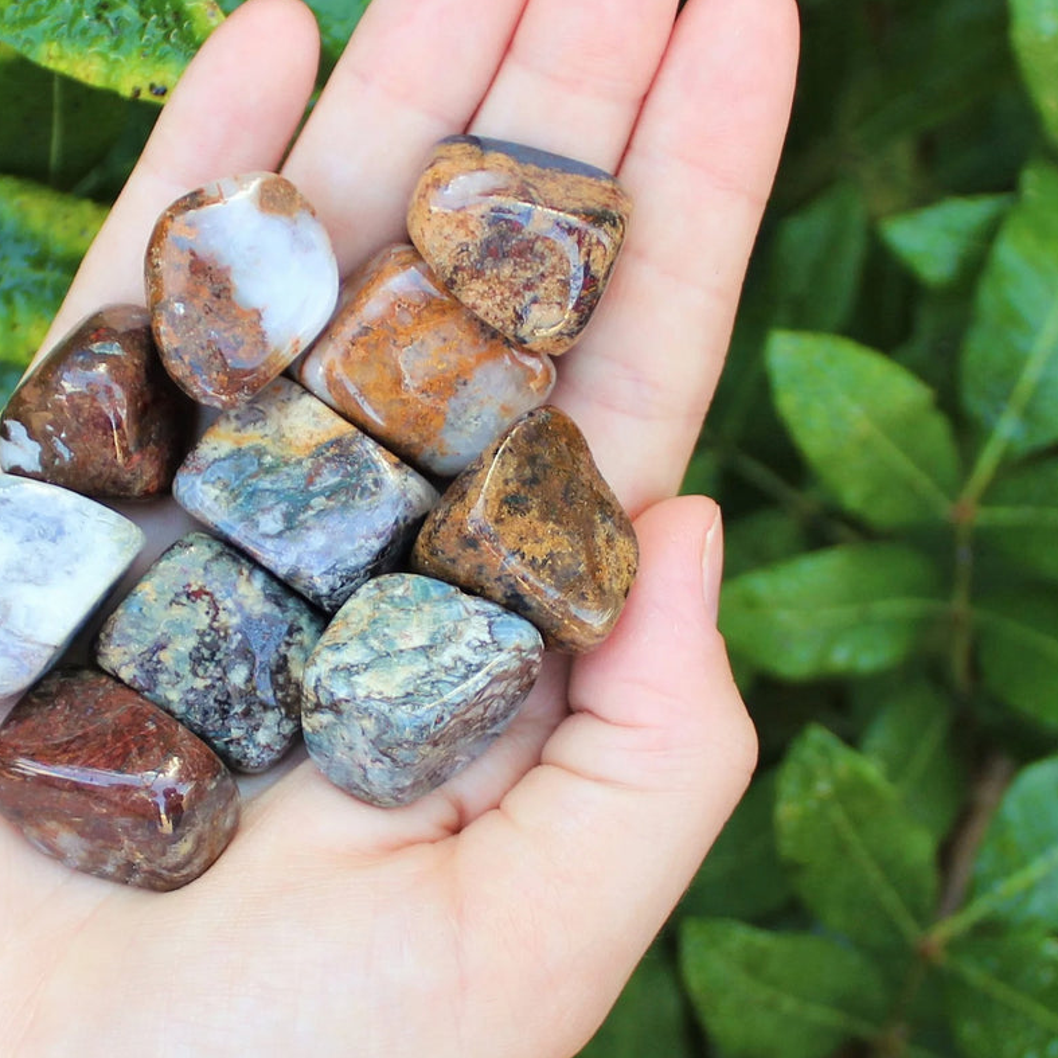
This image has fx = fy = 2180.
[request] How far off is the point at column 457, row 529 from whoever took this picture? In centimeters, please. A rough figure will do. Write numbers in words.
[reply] twenty-four centimetres
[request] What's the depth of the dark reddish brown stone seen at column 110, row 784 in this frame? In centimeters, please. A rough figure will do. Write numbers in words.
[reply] twenty-three centimetres
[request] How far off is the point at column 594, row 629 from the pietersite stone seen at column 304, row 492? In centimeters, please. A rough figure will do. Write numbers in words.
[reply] four centimetres
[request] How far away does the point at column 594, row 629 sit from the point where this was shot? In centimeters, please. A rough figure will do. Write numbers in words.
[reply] twenty-three centimetres
